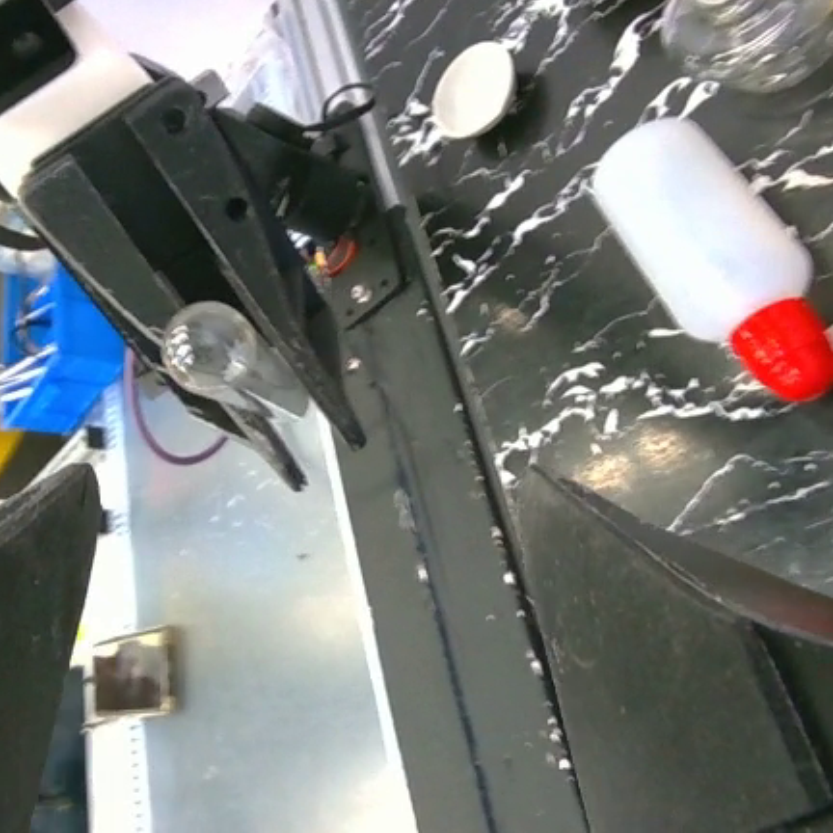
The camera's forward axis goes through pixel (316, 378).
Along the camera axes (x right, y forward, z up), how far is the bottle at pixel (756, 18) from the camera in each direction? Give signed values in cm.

(19.5, 33.0, 15.9)

